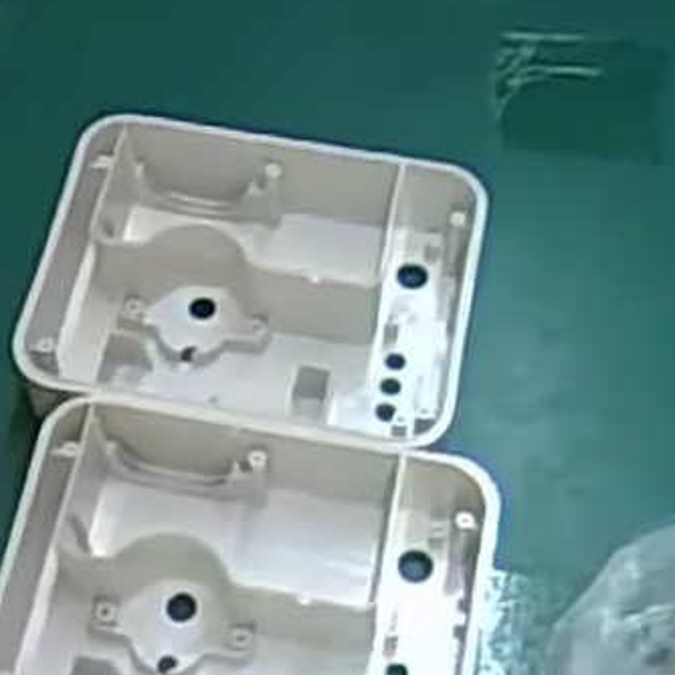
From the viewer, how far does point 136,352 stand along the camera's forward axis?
0.485 m

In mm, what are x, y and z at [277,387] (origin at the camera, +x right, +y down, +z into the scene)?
(-18, 15, 485)

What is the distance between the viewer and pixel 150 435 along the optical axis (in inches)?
17.83

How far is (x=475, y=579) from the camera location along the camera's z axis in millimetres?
436

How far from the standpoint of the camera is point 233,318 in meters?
0.494

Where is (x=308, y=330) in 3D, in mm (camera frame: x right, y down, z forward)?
(-9, -2, 489)

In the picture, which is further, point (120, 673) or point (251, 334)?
point (251, 334)

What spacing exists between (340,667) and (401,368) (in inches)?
3.76

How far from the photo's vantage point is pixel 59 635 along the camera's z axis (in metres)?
0.441

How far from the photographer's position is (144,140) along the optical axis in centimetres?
49.7

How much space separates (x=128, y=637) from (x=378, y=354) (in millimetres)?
115

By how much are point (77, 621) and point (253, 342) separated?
0.332 feet

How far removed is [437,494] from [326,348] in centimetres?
6.0

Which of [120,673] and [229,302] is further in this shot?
[229,302]

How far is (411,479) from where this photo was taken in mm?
457

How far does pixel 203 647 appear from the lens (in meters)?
0.446

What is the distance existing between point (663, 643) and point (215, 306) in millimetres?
177

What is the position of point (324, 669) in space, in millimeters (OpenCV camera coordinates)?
(-4, 92, 444)

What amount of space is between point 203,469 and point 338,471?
3.9 cm

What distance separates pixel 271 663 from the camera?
1.460 feet
